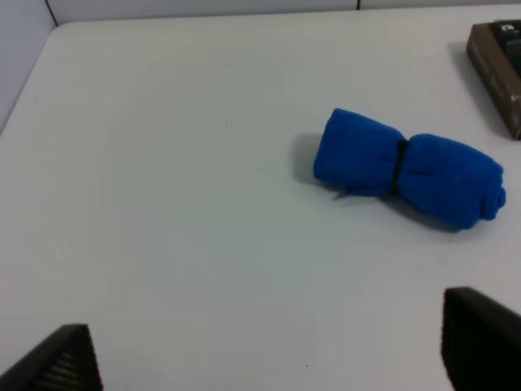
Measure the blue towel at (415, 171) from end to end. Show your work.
Actual span ≈ 15.7 cm
Endpoints: (321, 142), (504, 199)
Apparent span = √((504 - 321)² + (199 - 142)²) = 192 px
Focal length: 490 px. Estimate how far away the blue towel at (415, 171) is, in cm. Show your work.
Depth = focal length × actual span / apparent span = 490 × 15.7 / 192 = 40.1 cm
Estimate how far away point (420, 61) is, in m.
0.58
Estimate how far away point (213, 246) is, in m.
0.42
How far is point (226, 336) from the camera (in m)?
0.37
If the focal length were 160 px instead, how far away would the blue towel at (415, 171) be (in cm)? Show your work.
Depth = focal length × actual span / apparent span = 160 × 15.7 / 192 = 13.1 cm
